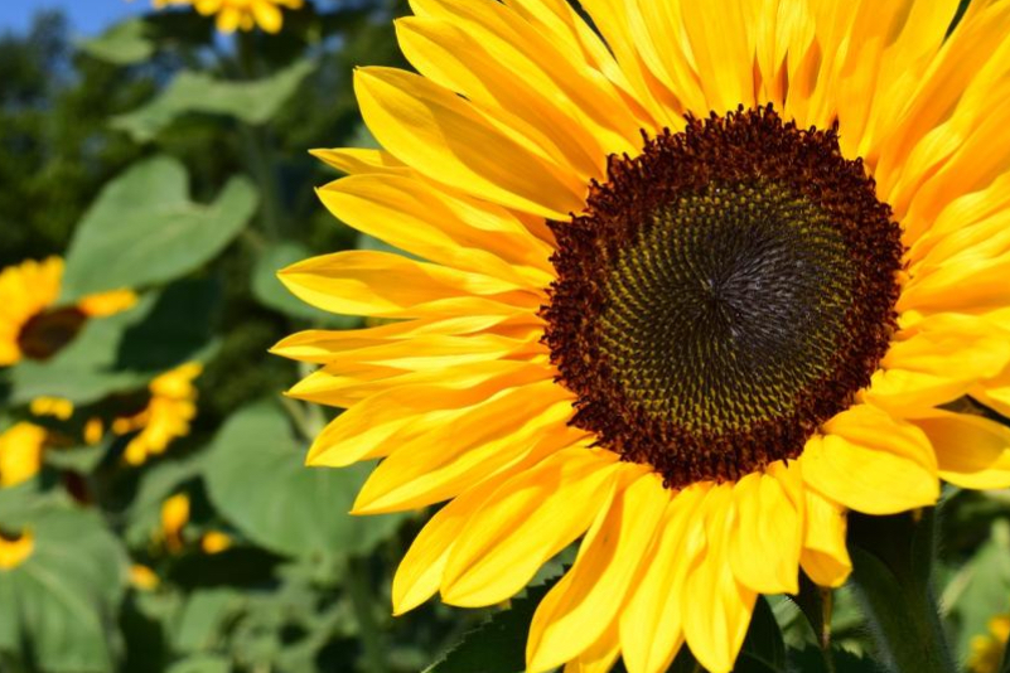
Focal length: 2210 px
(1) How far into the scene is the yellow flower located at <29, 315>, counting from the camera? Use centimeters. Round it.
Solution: Maybe 130 cm.
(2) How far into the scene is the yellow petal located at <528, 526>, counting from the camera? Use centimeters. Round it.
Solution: Maybe 52 cm.
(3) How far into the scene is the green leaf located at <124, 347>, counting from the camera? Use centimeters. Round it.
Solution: Maybe 100 cm.
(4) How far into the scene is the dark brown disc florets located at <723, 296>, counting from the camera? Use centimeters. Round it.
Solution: Maybe 55 cm.
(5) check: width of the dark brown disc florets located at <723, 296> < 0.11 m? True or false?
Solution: true
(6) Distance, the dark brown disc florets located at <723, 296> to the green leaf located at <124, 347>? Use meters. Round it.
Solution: My estimate is 0.50 m.
